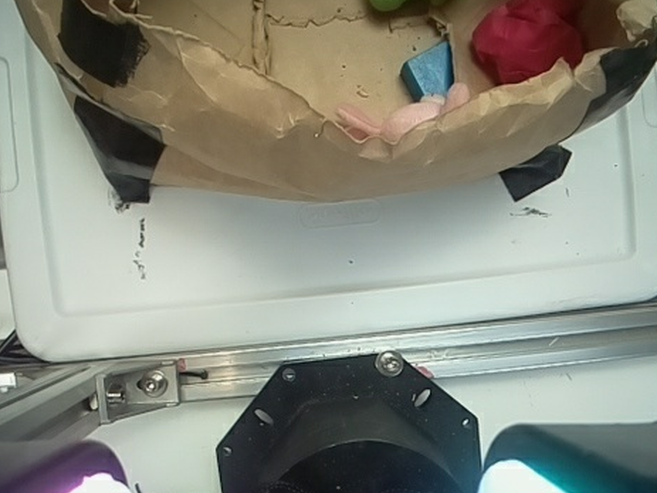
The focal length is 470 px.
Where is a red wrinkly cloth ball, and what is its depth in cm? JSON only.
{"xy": [529, 31], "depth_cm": 23.0}
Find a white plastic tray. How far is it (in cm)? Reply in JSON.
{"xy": [186, 270], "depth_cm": 28.4}
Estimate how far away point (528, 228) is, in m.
0.279
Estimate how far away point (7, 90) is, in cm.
28.3
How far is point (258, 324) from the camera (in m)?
0.283
